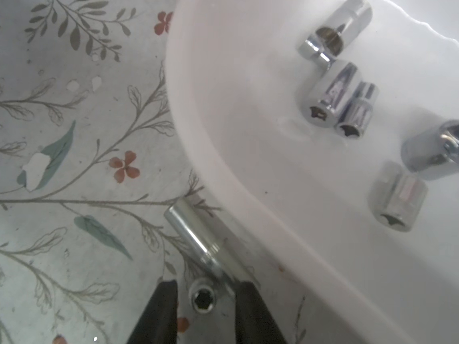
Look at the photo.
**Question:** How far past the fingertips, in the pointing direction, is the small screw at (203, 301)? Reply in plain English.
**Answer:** Depth-wise, along the approach, the small screw at (203, 301) lies in front of the fingers by 1.1 centimetres.

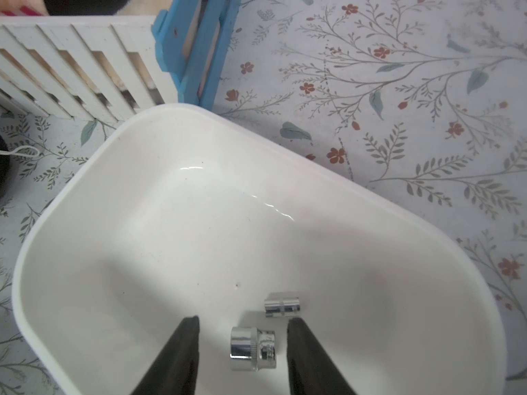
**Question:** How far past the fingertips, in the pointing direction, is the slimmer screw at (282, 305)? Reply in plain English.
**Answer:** Depth-wise, along the approach, the slimmer screw at (282, 305) lies in front of the fingers by 5.8 centimetres.

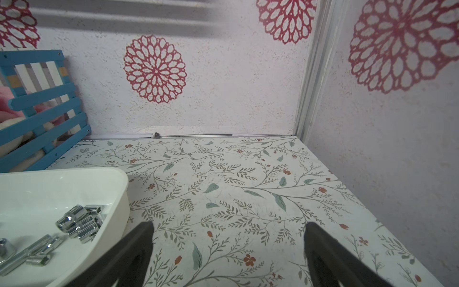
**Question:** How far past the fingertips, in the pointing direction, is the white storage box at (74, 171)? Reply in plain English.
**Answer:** Depth-wise, along the approach, the white storage box at (74, 171) lies in front of the fingers by 14.0 centimetres.

